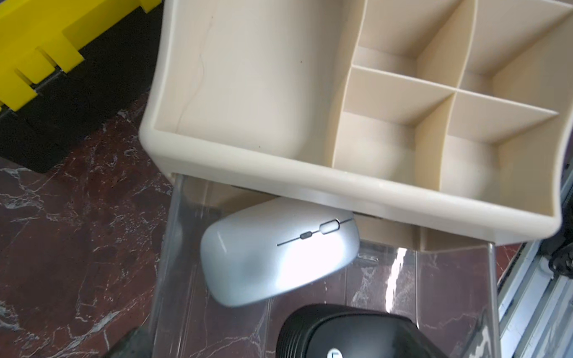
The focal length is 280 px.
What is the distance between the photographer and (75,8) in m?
0.25

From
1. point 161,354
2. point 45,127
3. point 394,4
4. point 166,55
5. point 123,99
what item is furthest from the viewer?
point 123,99

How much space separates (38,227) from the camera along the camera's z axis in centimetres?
33.4

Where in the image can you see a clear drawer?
(170, 254)

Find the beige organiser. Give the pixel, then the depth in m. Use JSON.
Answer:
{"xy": [261, 57], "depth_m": 0.172}

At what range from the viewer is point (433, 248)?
0.721 feet

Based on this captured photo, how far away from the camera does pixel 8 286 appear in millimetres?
312

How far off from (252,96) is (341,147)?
59mm

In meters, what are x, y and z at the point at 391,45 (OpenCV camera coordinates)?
(0.065, -0.078, 0.180)

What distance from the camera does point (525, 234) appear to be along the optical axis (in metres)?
0.14

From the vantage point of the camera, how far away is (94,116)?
0.35 m

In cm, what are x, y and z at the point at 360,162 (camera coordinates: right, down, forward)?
(4.2, -0.9, 16.4)

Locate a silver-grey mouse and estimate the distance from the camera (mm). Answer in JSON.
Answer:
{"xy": [275, 258], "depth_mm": 180}

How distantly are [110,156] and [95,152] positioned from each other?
0.068 ft

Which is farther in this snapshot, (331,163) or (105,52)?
(105,52)

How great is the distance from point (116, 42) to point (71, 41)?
48mm

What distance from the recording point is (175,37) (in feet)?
0.42

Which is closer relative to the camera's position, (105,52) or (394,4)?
(394,4)

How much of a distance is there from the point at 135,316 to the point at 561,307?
547mm

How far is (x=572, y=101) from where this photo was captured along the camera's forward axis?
14.4 cm
